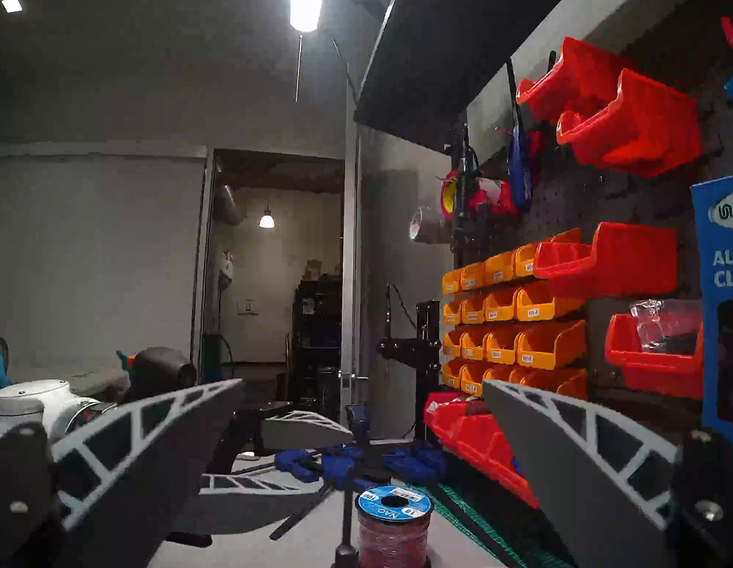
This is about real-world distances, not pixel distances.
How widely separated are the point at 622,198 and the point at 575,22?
499 mm

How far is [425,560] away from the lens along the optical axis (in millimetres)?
398

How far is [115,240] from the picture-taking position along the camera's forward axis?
7.206 ft

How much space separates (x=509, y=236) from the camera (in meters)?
0.776

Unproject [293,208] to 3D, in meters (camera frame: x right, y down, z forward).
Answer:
(-0.979, -1.016, 4.723)

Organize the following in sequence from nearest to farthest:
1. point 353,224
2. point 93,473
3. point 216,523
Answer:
point 93,473 → point 216,523 → point 353,224

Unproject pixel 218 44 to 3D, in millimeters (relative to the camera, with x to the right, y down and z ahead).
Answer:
(-1017, -1655, 2240)

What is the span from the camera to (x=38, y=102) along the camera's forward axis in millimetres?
2113

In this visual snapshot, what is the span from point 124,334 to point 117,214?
0.803 metres

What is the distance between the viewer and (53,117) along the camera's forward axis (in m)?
2.138

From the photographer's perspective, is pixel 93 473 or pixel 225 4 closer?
pixel 93 473

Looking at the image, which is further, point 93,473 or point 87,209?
point 87,209

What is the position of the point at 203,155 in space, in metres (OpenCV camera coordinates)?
(-1.132, -0.894, 2.375)

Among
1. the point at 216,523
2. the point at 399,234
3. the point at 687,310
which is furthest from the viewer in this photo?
the point at 399,234

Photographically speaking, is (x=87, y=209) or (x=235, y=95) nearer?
(x=87, y=209)

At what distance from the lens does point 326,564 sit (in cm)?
41.0

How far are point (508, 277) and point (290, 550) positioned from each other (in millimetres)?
561

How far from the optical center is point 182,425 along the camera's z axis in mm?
80

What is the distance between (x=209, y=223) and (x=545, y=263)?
2.384m

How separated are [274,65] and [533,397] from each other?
2.987 meters

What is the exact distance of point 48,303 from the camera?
2.030m

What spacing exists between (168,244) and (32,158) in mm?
1221

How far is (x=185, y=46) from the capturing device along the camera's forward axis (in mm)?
2230
